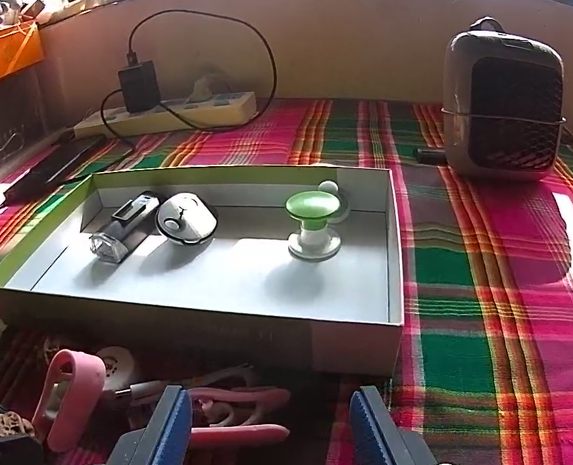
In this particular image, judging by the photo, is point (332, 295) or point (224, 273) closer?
point (332, 295)

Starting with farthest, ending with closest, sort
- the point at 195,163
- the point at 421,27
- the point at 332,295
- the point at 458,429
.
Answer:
the point at 421,27 > the point at 195,163 > the point at 332,295 > the point at 458,429

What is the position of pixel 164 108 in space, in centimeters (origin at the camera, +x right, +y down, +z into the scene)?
(-16.0, -17.1, 51.1)

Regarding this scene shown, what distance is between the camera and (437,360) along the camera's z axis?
0.180m

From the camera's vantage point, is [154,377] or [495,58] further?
[495,58]

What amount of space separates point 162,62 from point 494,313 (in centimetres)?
57.6

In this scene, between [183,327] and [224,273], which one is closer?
[183,327]

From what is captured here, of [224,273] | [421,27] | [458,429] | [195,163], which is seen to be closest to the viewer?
[458,429]

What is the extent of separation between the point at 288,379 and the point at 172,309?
0.062 m

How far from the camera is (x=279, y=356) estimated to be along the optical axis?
17.7 cm

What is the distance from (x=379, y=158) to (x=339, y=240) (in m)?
0.150

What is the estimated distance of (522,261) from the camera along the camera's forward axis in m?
0.241

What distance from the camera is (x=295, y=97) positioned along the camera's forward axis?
58.3 centimetres

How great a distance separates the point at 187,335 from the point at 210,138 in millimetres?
320

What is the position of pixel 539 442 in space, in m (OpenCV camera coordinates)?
(0.115, 0.087, 0.136)

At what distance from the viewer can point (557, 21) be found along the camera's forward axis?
1.400 feet

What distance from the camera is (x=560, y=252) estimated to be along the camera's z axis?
0.247 meters

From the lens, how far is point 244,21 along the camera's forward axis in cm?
52.9

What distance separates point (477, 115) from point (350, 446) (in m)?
0.275

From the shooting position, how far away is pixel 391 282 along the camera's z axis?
216 millimetres

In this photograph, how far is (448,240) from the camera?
0.860 ft

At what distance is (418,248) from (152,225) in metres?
0.189

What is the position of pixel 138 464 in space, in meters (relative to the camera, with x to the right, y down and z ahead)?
(-0.031, 0.048, 0.071)
